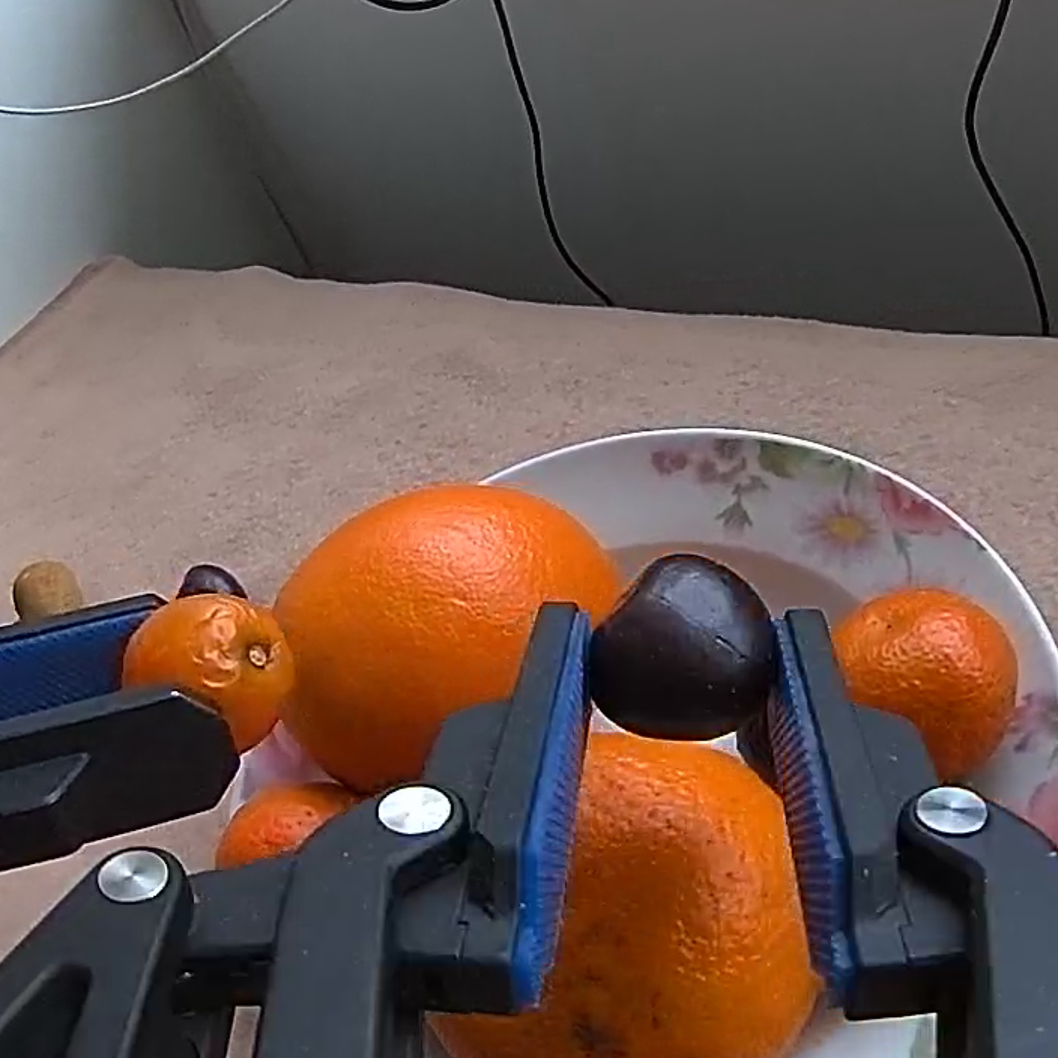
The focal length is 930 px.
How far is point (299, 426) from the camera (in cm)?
32.1
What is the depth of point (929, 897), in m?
0.071
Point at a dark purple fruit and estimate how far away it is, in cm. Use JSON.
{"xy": [683, 655], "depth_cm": 11.1}
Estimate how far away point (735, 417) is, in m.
0.273
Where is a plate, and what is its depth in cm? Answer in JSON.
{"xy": [816, 526], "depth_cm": 20.9}
